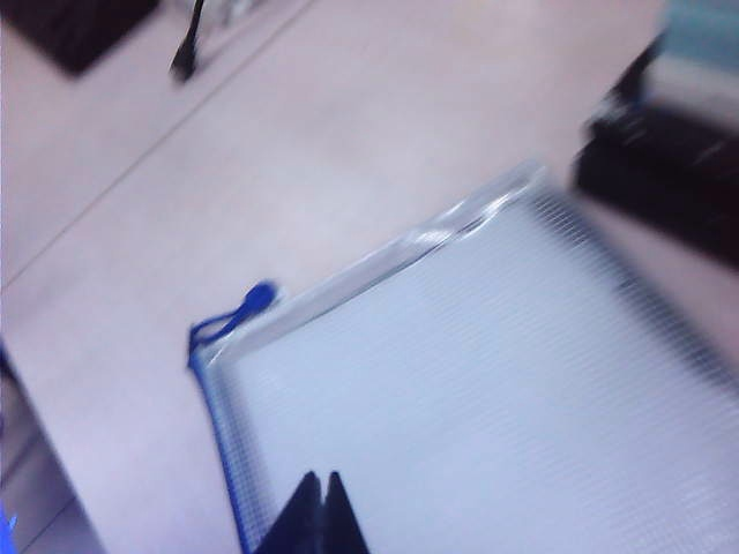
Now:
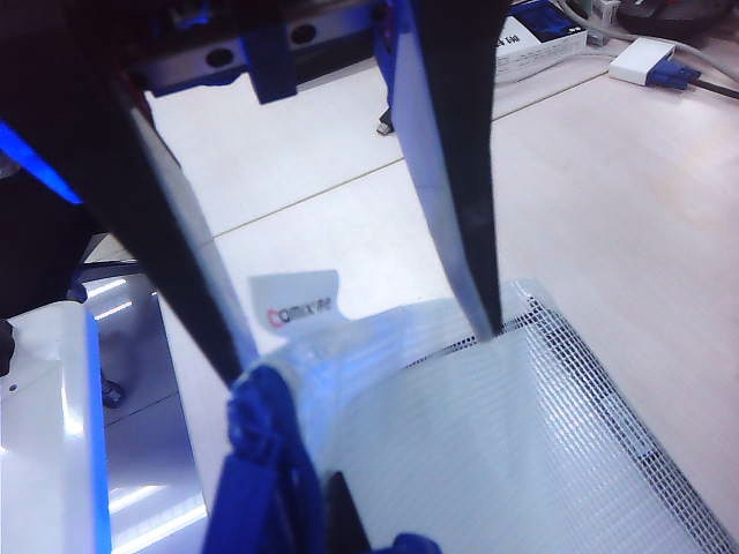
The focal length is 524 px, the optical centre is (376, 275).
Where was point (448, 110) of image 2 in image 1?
moved
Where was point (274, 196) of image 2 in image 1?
[87, 192]
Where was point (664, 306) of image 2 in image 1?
[482, 147]
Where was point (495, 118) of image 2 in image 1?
[286, 21]
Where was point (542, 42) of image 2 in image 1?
out of view
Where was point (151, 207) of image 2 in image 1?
moved
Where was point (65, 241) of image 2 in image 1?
out of view
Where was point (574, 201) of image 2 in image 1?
[378, 76]
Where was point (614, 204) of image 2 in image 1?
[417, 63]
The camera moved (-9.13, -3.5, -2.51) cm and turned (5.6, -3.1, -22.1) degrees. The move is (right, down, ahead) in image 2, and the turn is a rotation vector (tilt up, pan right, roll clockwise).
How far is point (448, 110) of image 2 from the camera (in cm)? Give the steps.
Same point in image 1: it moved, so can't triangulate
Estimated depth ≈ 10.1 cm
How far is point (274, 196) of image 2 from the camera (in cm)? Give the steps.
Same point in image 1: (87, 192)
Lens distortion: small
Without the rotation = (87, 192) rotated by (-5.6, 3.1, 22.1) degrees = (168, 152)
Disparity in x = 168 - 274 = -106 px
Pixels from centre = 168 - 376 = -208 px
Depth = (focal length * move right - pixels from centre * move ahead) / disparity = (524 * (-9.13) - (-208) * (-2.51)) / (-106) = (-4784.12 - 522.08) / (-106) = -5306.2 / (-106) = 50.1 cm
